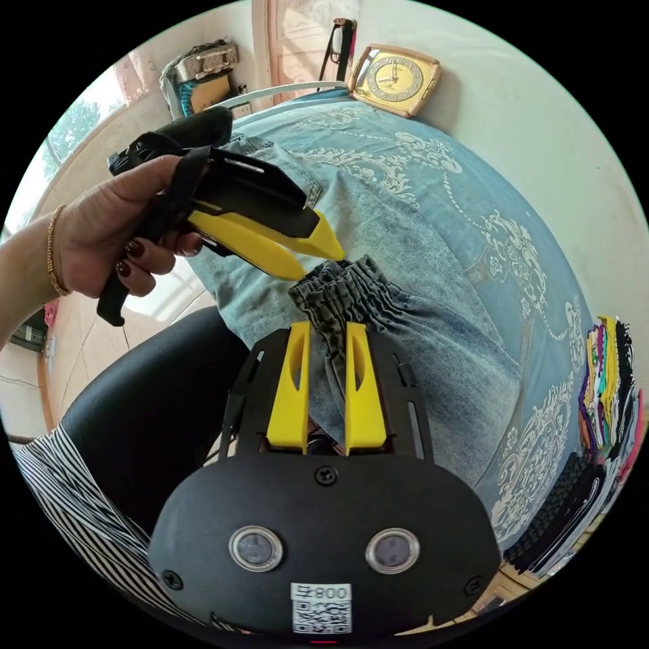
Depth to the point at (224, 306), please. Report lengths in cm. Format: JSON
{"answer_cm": 22.6}
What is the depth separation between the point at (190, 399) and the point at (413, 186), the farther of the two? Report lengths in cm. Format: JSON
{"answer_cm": 13.9}
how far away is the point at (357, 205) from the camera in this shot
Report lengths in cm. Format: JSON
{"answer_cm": 26.6}
